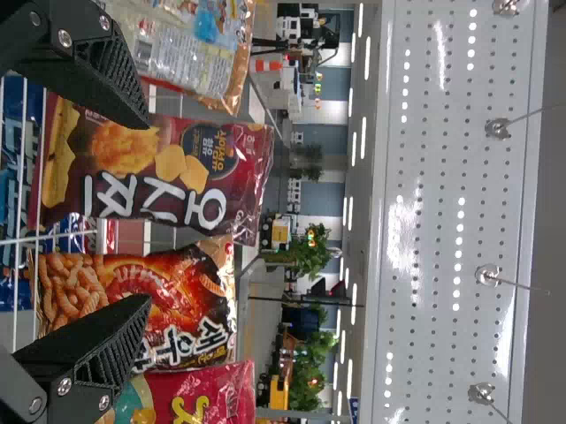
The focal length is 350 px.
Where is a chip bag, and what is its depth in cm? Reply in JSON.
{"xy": [189, 172], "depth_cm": 38.3}
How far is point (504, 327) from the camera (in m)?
0.41
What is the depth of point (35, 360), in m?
0.10
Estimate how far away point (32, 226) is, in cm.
34.8
